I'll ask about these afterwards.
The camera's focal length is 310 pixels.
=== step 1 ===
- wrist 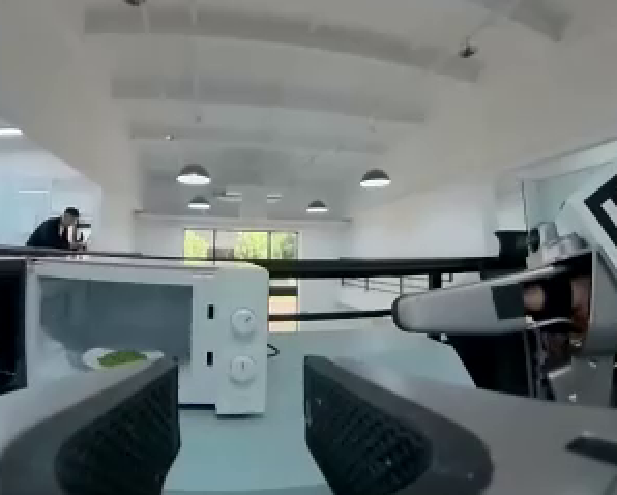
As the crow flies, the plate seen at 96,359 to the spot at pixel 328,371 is 60 centimeters.
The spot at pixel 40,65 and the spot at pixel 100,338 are 301 centimeters apart.
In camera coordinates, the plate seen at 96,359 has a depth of 50 centimeters.
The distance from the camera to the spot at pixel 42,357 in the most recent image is 43 centimeters.
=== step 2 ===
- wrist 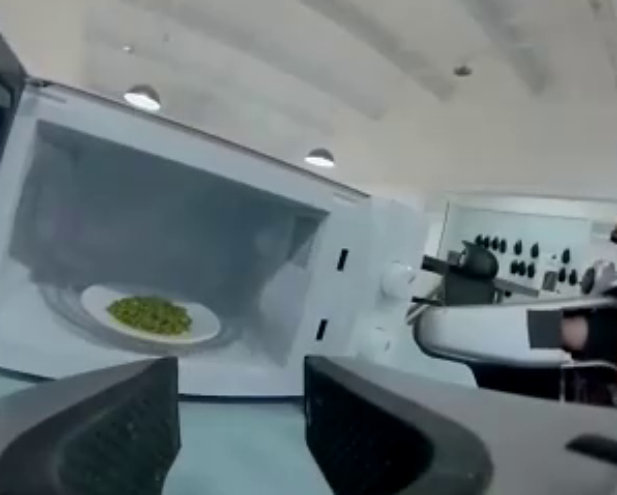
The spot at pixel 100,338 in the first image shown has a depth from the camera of 66 centimeters.
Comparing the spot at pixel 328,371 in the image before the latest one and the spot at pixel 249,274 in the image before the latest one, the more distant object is the spot at pixel 249,274 in the image before the latest one.
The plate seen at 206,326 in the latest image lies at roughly 34 centimeters from the camera.
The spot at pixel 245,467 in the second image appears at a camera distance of 23 centimeters.
